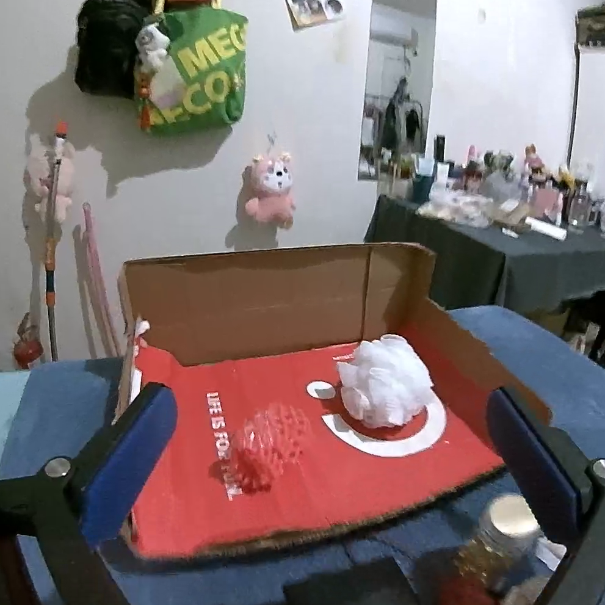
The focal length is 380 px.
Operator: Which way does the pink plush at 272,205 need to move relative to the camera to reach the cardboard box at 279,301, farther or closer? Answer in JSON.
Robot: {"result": "closer"}
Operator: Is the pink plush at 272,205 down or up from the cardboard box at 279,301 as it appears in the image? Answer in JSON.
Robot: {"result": "up"}
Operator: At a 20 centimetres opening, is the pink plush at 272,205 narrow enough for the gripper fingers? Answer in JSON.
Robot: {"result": true}
